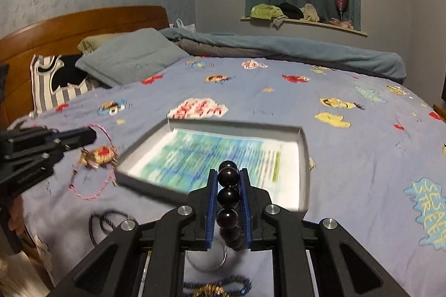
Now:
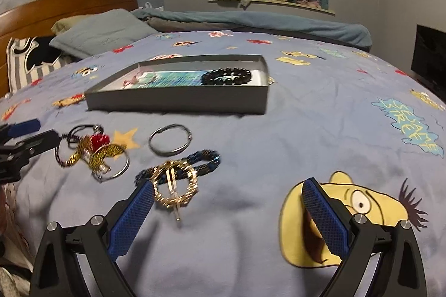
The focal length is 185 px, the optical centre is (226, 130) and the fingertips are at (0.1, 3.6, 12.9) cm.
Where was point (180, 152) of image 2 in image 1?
[216, 270]
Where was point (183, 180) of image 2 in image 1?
out of view
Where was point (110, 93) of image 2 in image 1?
[141, 182]
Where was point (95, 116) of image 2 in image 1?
[125, 198]
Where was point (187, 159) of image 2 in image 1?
[223, 282]
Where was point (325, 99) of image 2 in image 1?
[361, 190]
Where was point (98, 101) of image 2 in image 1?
[127, 181]
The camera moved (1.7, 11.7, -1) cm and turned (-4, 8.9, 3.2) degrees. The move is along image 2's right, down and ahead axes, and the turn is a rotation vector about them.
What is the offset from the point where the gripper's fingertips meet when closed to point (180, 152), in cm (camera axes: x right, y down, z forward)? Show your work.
In image 1: (216, 270)
Lens distortion: too large to triangulate
Depth ≈ 17.2 cm
Right of the camera = (x - centre x) * depth / focal length = (180 - 226) * 17.2 / 185 = -4.3 cm
Down from the camera = (y - centre y) * depth / focal length = (152 - 130) * 17.2 / 185 = 2.0 cm
From the fingertips = (right, down, depth) - fingertips = (-4.3, 2.0, 17.2) - (0.1, 3.6, 12.9) = (-4.4, -1.6, 4.3) cm
Between the fingers? no
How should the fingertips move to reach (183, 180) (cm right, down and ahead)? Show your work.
In image 1: out of view, so can't triangulate
Depth ≈ 14.4 cm
Right of the camera ≈ -3.5 cm
Down from the camera ≈ 4.1 cm
From the fingertips = (right, down, depth) - fingertips = (-3.5, 4.1, 14.4) - (0.1, 3.6, 12.9) = (-3.6, 0.5, 1.5) cm
Between the fingers? maybe
